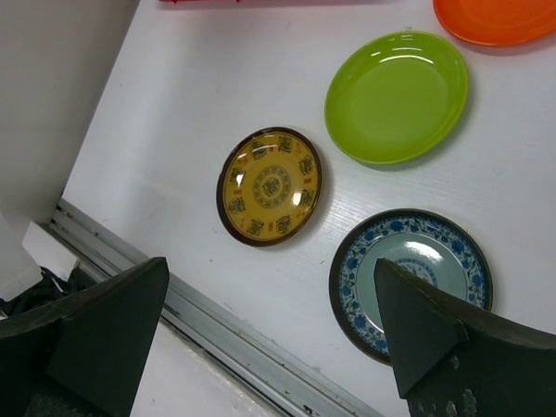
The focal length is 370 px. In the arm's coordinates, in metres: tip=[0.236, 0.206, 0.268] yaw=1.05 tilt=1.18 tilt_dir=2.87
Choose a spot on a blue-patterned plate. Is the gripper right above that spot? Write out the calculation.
Blue-patterned plate: pixel (420, 240)
Going straight down, the gripper lands at: (407, 292)
Offset right in the picture ~ 0.016 m
Offset up in the picture ~ 0.050 m
Picture right, in the arm's axes = (cos(yaw), sin(yaw)) = (cos(1.05), sin(1.05)) = (0.498, 0.867)
Picture up, in the arm's axes = (-sin(yaw), cos(yaw)) = (-0.867, 0.498)
Move = offset right * picture right + offset up * picture up = 0.016 * (0.498, 0.867) + 0.050 * (-0.867, 0.498) = (-0.035, 0.039) m
Goal = tip + move = (0.236, 0.206) + (-0.035, 0.039) = (0.201, 0.245) m
Distance to move = sqrt((-0.035)**2 + 0.039**2) = 0.052 m
Lined up (within 0.02 m)? 0.052 >= 0.02, so no
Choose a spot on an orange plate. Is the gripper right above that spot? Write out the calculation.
Orange plate: pixel (482, 22)
Going straight down, the gripper lands at: (407, 292)
Offset right in the picture ~ 0.096 m
Offset up in the picture ~ 0.261 m
Picture right, in the arm's axes = (cos(yaw), sin(yaw)) = (cos(1.05), sin(1.05)) = (0.498, 0.867)
Picture up, in the arm's axes = (-sin(yaw), cos(yaw)) = (-0.867, 0.498)
Move = offset right * picture right + offset up * picture up = 0.096 * (0.498, 0.867) + 0.261 * (-0.867, 0.498) = (-0.178, 0.213) m
Goal = tip + move = (0.236, 0.206) + (-0.178, 0.213) = (0.058, 0.419) m
Distance to move = sqrt((-0.178)**2 + 0.213**2) = 0.278 m
Lined up (within 0.02 m)? 0.278 >= 0.02, so no
